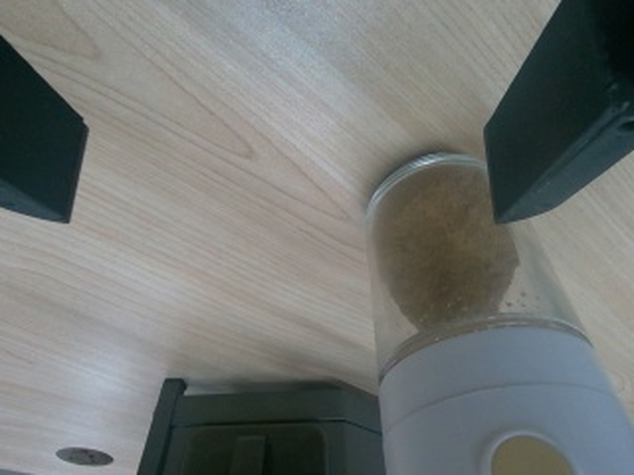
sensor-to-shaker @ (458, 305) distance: 9 cm
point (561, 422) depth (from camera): 7 cm
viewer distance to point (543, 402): 7 cm
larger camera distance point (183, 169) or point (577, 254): point (577, 254)
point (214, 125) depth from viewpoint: 13 cm
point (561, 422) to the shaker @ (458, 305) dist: 3 cm
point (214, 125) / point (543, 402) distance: 11 cm
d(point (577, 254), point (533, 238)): 10 cm
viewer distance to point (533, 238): 10 cm
